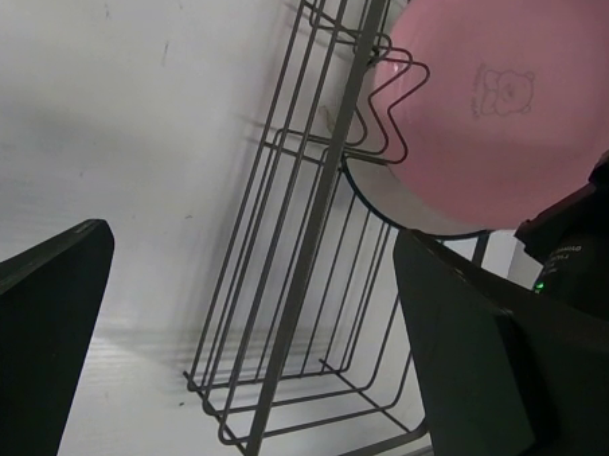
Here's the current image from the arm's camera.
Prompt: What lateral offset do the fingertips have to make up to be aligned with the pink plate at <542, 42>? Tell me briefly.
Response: From here, 0.194 m right.

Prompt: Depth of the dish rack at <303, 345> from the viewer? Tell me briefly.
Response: Close to 0.506 m.

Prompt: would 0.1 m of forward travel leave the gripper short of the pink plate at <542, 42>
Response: yes

